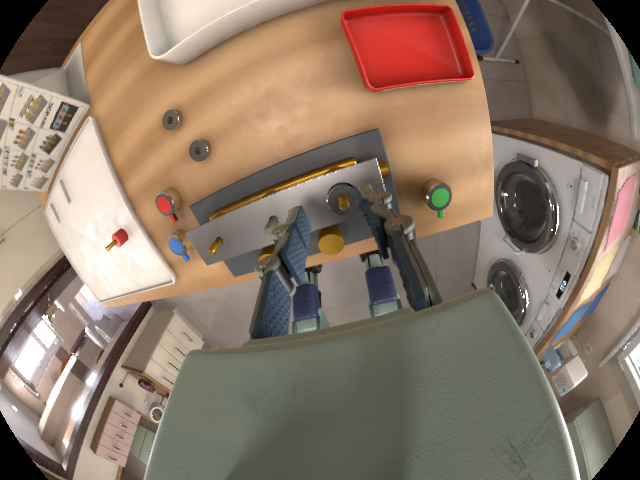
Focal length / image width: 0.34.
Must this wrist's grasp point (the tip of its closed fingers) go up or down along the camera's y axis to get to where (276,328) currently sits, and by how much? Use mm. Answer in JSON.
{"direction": "down", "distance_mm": 57}

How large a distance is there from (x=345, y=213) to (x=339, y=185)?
1.18 inches

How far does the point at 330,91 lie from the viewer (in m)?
0.225

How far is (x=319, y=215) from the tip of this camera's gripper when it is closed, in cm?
6.7

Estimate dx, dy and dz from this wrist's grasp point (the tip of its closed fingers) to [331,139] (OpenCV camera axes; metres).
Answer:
(0.004, -0.111, 0.088)

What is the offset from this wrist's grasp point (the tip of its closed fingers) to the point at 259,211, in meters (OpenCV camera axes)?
(-0.077, -0.015, 0.065)

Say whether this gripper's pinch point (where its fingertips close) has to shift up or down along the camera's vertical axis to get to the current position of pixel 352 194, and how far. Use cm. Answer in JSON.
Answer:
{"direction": "up", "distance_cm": 2.8}

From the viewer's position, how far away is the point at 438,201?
26.7 centimetres

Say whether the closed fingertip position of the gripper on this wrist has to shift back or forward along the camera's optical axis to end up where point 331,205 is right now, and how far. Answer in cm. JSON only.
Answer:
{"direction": "forward", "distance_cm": 4.6}

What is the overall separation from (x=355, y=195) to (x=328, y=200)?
2.7 centimetres

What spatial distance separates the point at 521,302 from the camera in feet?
2.587

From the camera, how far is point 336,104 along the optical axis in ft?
0.765

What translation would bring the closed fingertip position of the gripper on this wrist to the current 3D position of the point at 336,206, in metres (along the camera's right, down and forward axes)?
(0.006, -0.017, 0.047)

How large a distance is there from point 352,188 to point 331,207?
0.029m

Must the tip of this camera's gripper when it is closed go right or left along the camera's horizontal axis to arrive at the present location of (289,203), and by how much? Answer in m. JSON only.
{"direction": "left", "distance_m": 0.043}

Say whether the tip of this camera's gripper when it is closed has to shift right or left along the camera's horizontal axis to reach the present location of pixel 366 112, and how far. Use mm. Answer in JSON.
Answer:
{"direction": "right", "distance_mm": 48}

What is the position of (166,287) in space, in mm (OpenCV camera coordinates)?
(-356, 110, 413)

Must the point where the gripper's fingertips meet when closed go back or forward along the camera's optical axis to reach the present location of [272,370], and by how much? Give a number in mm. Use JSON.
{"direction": "back", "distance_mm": 126}

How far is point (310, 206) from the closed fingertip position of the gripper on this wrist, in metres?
0.066

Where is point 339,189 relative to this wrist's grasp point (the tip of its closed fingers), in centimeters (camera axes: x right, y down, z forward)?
(0.8, -3.2, 3.7)
